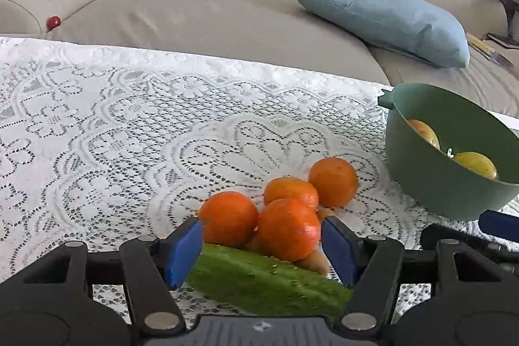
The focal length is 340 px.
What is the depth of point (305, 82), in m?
0.519
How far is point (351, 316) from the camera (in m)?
0.063
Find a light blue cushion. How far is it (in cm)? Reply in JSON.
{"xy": [388, 19], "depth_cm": 71.8}
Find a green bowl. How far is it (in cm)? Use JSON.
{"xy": [448, 189], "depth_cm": 27.8}
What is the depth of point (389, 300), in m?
0.067
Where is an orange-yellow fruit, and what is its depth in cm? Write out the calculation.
Position in the image: (333, 177)
Opposite edges: (323, 159), (346, 204)
Size in pixels = √((346 - 323)² + (204 - 159)²) = 51 px
Physical size ≈ 4.6 cm
Depth = focal length · physical size / size in pixels = 340 · 4.6 / 51 = 30.7 cm
